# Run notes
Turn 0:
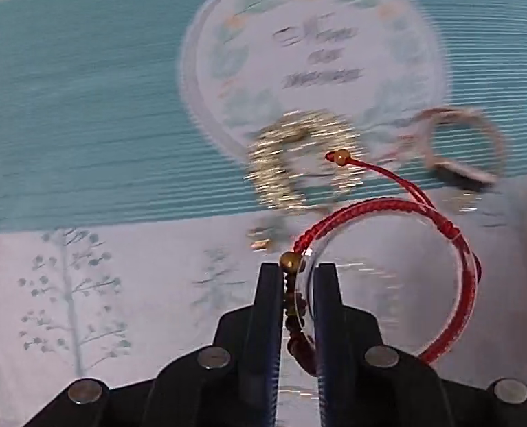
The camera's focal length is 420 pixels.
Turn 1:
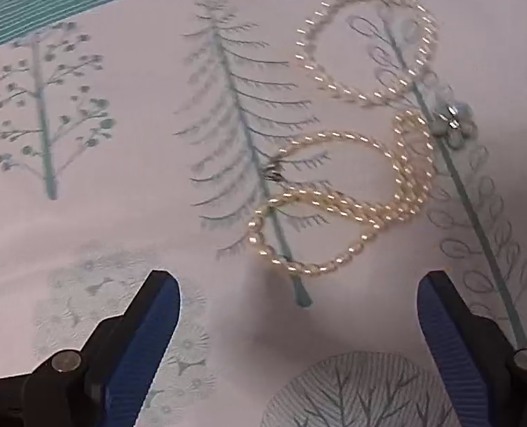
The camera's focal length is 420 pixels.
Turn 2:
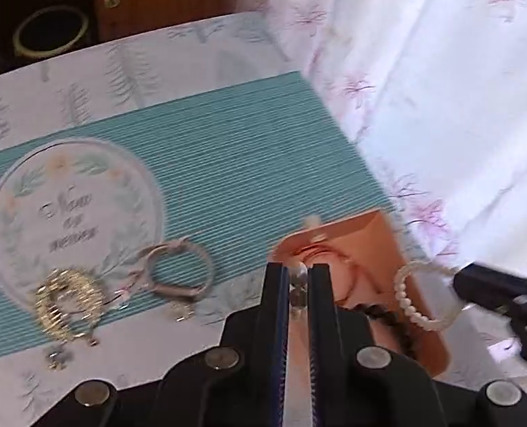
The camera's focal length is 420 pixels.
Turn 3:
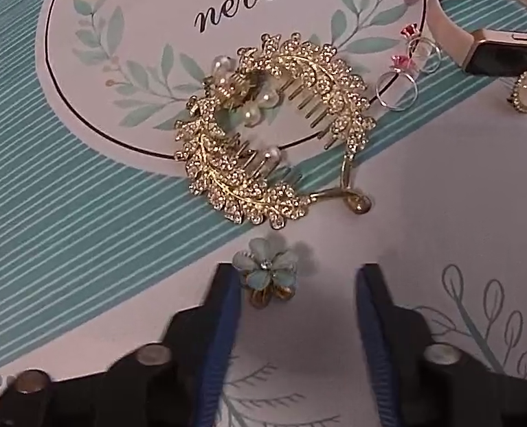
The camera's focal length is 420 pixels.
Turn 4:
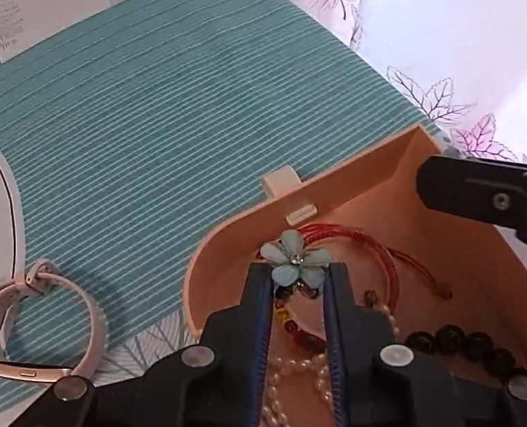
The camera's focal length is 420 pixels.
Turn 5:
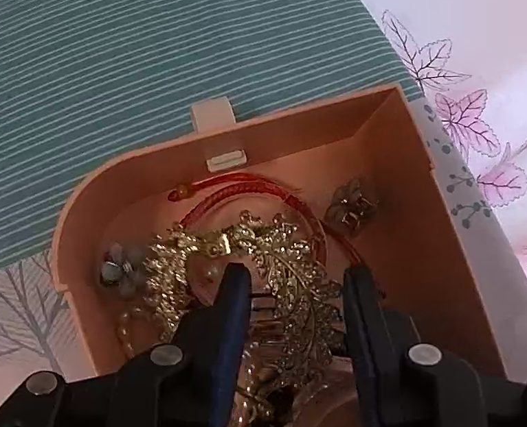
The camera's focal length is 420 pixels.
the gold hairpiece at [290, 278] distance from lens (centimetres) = 16.2
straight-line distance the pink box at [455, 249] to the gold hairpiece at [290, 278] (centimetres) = 6.3
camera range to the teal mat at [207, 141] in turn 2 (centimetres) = 48.1
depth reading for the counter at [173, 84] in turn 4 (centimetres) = 25.7
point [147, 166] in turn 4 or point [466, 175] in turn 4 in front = point [466, 175] in turn 4
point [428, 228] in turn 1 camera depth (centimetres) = 17.9
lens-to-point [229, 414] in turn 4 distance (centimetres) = 7.4
